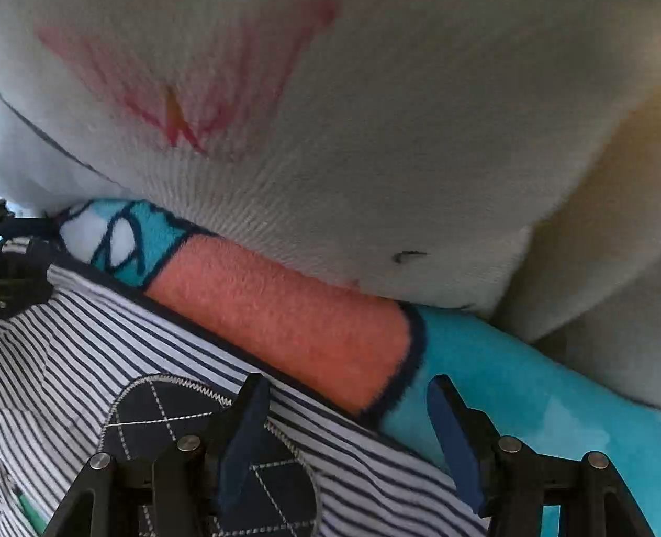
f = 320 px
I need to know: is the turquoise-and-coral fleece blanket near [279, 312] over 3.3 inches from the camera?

Yes.

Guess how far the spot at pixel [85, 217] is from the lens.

~7.7 inches.

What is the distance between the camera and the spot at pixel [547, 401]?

~4.2 inches.

